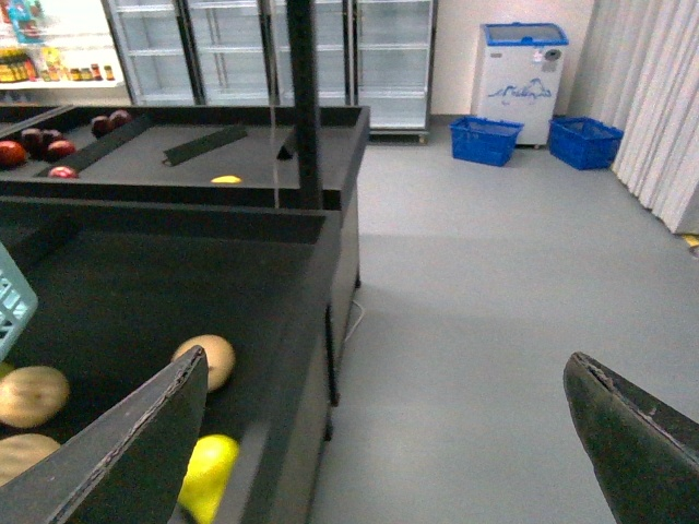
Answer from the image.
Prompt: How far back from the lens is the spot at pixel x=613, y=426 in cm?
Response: 8.3

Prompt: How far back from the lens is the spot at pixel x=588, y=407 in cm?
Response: 9.0

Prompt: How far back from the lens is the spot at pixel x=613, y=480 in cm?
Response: 8.3

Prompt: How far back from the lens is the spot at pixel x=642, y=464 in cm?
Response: 7.6

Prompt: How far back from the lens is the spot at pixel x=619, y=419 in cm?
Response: 8.1

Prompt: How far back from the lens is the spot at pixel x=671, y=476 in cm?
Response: 7.0

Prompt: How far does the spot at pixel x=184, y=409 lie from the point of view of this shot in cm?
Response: 8.5

